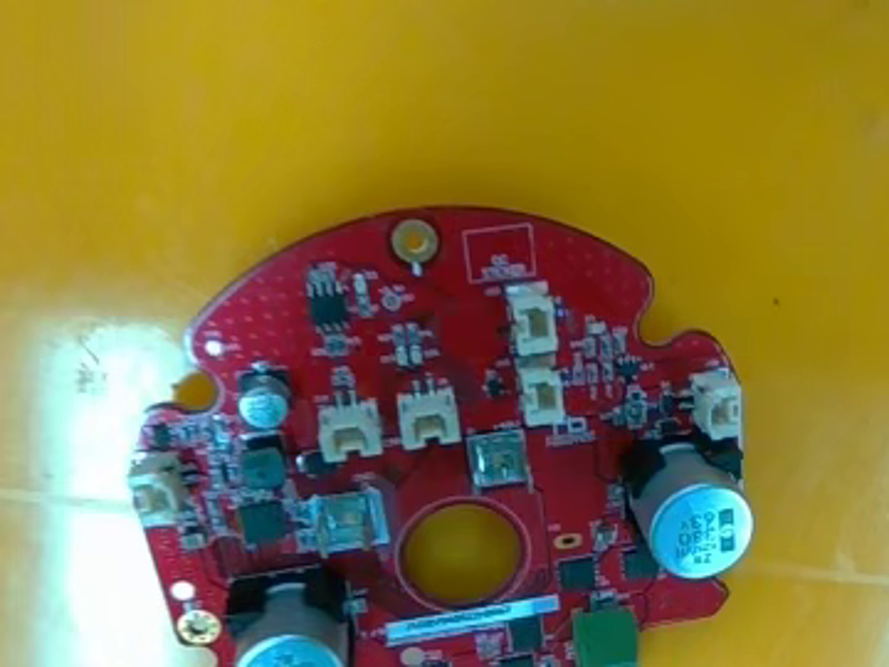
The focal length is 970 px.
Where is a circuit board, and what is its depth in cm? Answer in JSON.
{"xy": [351, 389], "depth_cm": 13.8}
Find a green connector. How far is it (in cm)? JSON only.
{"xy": [606, 653], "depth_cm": 15.6}
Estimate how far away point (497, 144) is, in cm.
14.5
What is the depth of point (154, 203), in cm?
14.0
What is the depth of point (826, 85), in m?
0.150
